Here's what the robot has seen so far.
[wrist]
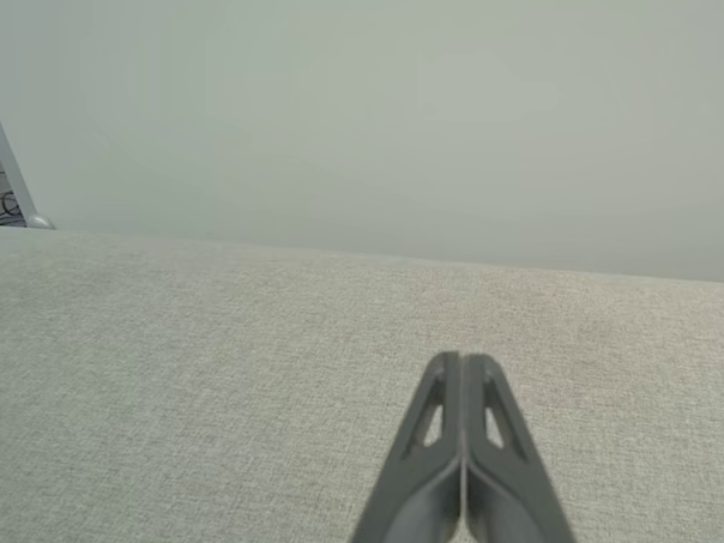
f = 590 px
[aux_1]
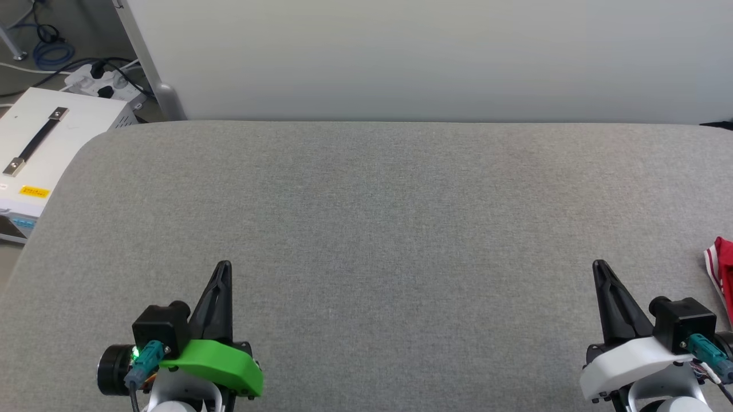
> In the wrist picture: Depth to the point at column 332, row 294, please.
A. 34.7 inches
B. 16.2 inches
B
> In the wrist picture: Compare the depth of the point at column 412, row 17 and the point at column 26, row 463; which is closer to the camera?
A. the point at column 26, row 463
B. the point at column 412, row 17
A
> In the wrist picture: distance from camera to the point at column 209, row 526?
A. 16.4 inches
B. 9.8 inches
B
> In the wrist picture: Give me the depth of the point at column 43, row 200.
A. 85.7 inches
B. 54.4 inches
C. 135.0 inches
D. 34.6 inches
D
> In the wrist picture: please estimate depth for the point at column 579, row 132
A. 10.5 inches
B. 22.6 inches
B
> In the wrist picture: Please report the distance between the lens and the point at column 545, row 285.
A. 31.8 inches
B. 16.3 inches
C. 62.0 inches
B
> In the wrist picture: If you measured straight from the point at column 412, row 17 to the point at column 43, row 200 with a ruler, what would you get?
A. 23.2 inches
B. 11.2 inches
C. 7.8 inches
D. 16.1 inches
A
